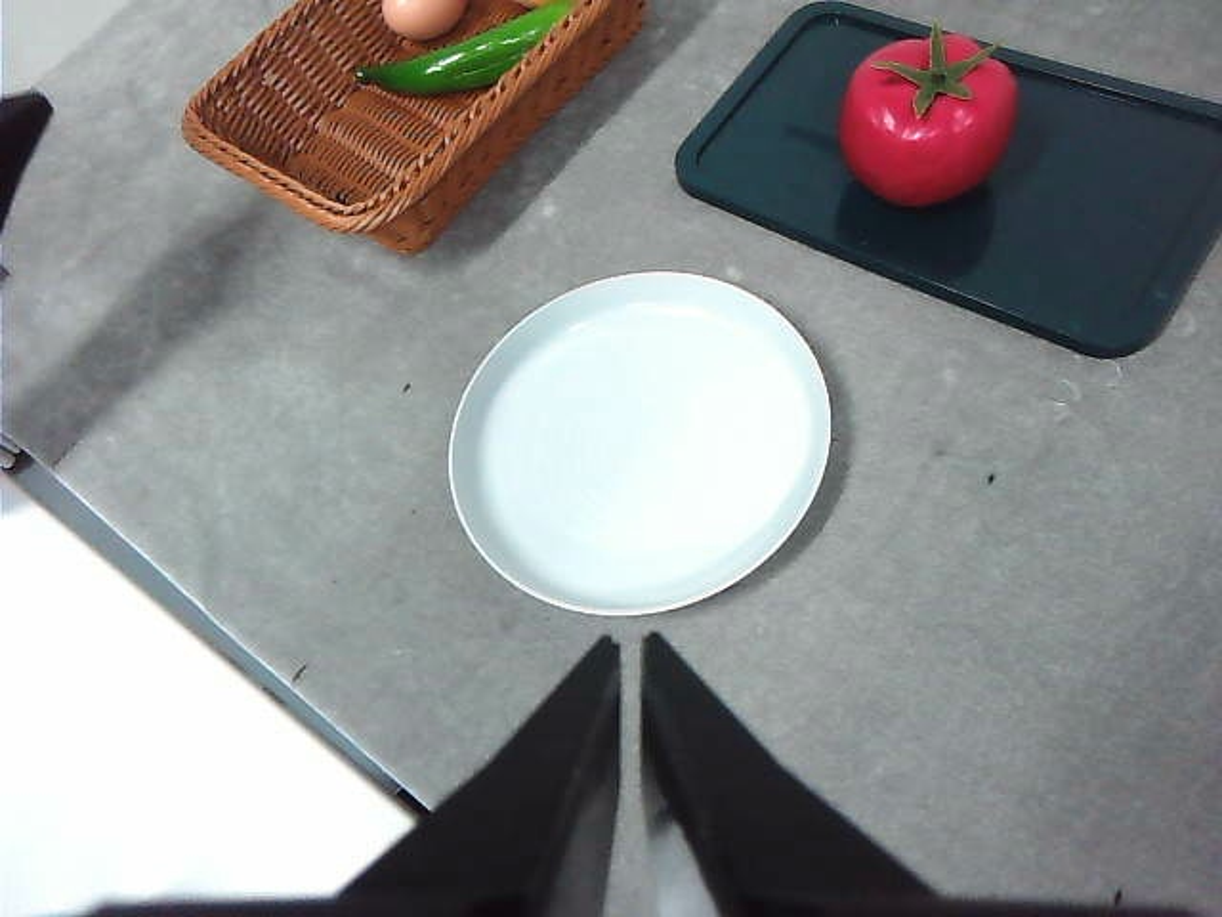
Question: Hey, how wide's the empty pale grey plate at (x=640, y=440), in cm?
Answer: approximately 18.6 cm

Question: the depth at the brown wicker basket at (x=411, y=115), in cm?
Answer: approximately 56.4 cm

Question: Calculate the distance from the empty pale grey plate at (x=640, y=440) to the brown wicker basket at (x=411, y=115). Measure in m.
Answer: approximately 0.296 m

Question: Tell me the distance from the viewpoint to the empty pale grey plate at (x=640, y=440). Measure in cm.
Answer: approximately 42.2 cm

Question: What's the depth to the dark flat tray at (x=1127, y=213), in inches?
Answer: approximately 16.7 in

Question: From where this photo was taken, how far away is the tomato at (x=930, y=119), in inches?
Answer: approximately 15.7 in

